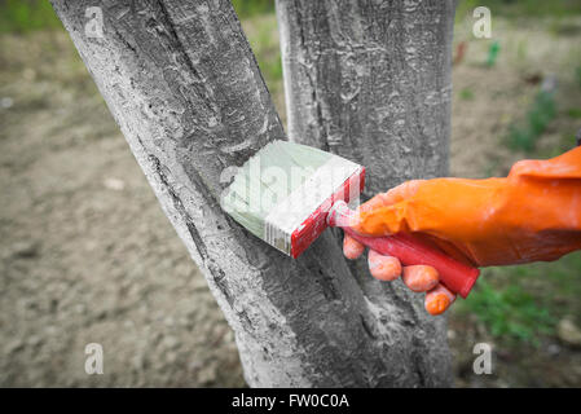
- Can you tell whether the paintbrush is broader than 5 cm?
1: No 2: Yes
- 2
- I need the length of the paintbrush.
1: 14.8 cm 2: 22.3 cm
- 2
